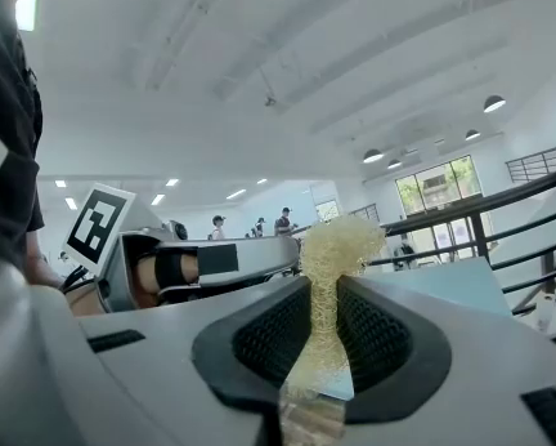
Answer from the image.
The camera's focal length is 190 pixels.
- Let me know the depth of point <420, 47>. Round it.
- The camera is 2.0 m from point <420, 47>.
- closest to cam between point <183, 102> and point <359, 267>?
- I'd say point <359, 267>.
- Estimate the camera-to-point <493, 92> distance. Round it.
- Approximately 2.4 m.
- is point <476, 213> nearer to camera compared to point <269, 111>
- Yes.
